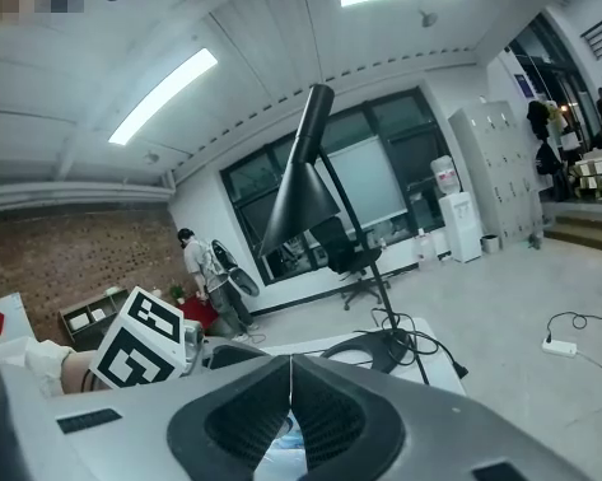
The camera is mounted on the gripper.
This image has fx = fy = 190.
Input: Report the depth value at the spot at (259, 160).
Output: ~3.06 metres
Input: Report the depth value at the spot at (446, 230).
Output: ~2.33 metres
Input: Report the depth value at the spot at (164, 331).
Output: ~0.13 metres
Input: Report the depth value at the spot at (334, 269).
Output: ~2.31 metres
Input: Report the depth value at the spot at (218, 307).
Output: ~2.28 metres
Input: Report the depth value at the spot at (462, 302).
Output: ~1.38 metres
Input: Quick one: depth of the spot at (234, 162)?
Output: ~3.11 metres
